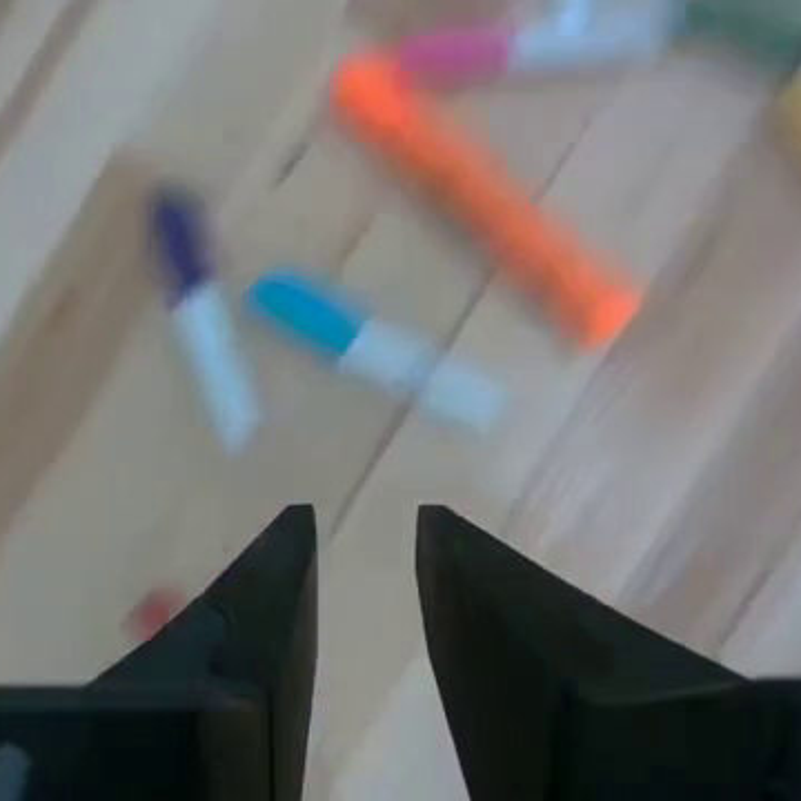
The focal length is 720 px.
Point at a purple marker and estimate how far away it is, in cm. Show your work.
Location: (196, 303)
Edge pixels: (163, 187), (241, 447)
Size in the image = sqrt((241 - 163)**2 + (447 - 187)**2) = 271 px
Real size ~ 9.3 cm
Distance = focal length * real size / size in the image = 720 * 9.3 / 271 = 24.7 cm
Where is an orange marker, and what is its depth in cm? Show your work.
Location: (399, 123)
Edge pixels: (343, 65), (619, 330)
Size in the image = sqrt((619 - 343)**2 + (330 - 65)**2) = 383 px
Real size ~ 12.0 cm
Distance = focal length * real size / size in the image = 720 * 12.0 / 383 = 22.6 cm
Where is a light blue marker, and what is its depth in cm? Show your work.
Location: (370, 348)
Edge pixels: (257, 284), (497, 416)
Size in the image = sqrt((497 - 257)**2 + (416 - 284)**2) = 274 px
Real size ~ 8.9 cm
Distance = focal length * real size / size in the image = 720 * 8.9 / 274 = 23.4 cm
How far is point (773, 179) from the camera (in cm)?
22.8
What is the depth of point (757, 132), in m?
0.229
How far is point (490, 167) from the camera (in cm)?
23.7
